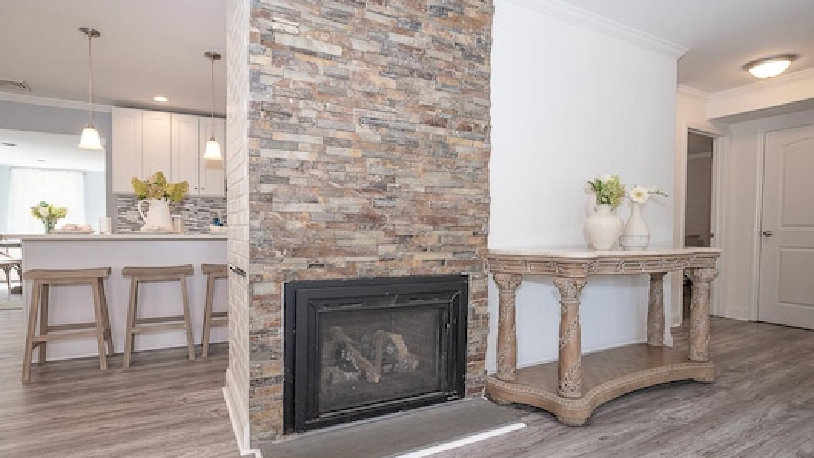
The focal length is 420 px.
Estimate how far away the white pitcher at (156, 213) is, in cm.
365.2
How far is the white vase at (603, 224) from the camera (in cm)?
262.3
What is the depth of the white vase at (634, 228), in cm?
286.7
